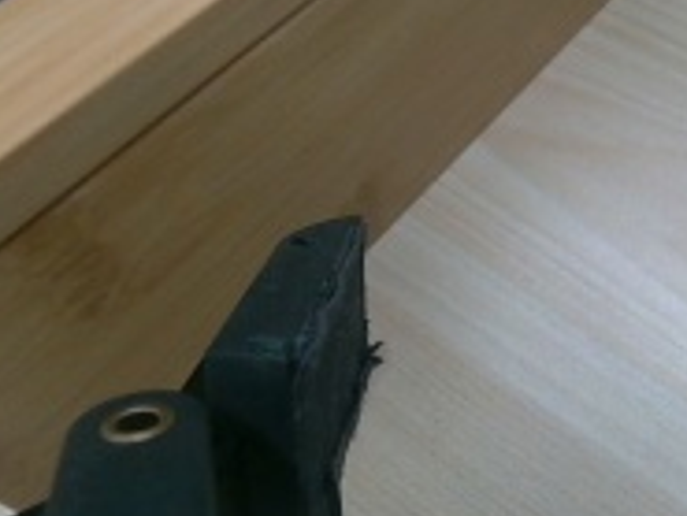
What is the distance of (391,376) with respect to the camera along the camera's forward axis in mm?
174

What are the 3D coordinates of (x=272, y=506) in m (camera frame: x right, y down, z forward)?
(-0.006, 0.022, 0.076)

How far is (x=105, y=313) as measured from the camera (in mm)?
134

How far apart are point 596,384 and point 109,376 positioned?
0.309 feet

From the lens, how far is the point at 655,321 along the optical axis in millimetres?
171

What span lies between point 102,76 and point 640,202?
129mm

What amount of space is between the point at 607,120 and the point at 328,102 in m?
0.090

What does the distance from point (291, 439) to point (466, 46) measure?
12.3 cm

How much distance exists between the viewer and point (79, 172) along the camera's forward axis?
0.372ft

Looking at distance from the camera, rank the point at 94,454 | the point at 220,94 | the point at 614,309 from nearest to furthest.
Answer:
the point at 94,454 → the point at 220,94 → the point at 614,309

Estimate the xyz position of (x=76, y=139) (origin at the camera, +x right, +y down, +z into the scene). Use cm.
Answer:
(-3.4, -1.5, 11.0)

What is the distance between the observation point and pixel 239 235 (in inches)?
5.86

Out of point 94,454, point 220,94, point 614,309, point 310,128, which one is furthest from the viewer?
point 614,309

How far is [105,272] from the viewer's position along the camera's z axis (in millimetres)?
129

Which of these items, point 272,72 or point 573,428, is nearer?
point 272,72

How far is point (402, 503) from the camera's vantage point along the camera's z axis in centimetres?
16.0

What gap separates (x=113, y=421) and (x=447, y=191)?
5.40 inches

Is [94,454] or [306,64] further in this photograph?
[306,64]

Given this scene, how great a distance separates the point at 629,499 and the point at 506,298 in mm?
50

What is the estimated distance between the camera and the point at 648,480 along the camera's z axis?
0.154 m

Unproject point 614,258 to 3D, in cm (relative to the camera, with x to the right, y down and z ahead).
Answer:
(6.3, 0.0, 18.1)

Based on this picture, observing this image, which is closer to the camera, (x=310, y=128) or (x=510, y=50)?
(x=310, y=128)

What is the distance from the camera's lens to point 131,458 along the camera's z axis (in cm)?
6.5
